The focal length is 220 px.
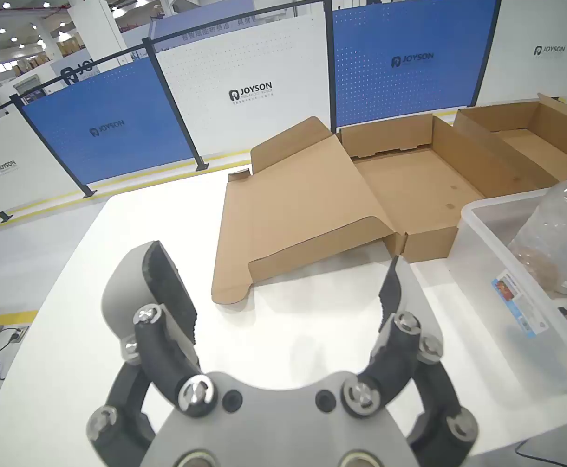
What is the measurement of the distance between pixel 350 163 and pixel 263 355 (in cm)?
33.2

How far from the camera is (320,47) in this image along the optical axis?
1832 mm

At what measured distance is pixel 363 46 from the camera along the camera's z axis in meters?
1.836

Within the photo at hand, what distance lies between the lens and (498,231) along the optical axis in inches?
10.53

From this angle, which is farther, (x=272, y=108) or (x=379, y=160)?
(x=272, y=108)

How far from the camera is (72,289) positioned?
38.5 cm

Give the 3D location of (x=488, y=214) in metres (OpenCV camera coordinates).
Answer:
(0.235, -0.023, 0.249)

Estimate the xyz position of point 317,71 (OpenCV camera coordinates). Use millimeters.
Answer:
(298, -1414, 1948)

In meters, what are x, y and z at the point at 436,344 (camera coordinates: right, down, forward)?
(0.056, 0.041, 0.079)

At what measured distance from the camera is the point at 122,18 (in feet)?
6.260

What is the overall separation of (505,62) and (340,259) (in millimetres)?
2976

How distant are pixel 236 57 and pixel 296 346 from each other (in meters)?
2.278

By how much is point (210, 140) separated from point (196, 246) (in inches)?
86.43

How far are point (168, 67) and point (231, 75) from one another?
520 mm

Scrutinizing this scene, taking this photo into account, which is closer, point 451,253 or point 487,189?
point 451,253

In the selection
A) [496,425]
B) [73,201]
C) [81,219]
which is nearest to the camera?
[496,425]

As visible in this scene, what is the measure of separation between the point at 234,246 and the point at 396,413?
0.992 feet

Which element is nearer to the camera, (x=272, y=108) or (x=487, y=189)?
(x=487, y=189)

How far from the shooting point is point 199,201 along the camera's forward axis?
0.512 m

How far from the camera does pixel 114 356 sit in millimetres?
283

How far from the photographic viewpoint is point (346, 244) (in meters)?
0.277

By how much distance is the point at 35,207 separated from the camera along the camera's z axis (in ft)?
8.406

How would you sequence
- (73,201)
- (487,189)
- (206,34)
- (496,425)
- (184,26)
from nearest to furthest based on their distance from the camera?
(496,425) < (487,189) < (206,34) < (184,26) < (73,201)
